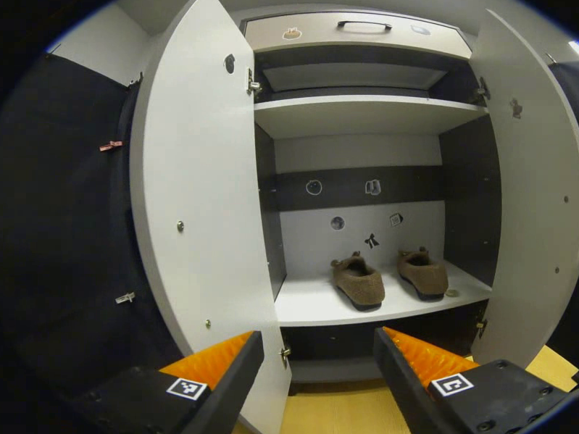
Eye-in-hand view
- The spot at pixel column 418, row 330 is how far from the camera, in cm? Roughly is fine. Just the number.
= 50
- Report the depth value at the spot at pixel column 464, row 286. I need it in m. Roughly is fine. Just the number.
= 0.38
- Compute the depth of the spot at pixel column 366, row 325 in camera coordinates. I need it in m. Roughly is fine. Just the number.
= 0.59
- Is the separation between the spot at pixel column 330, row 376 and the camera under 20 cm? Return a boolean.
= False
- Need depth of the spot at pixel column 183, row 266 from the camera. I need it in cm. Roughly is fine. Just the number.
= 16
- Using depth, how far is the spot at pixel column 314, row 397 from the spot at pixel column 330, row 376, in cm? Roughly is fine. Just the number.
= 14
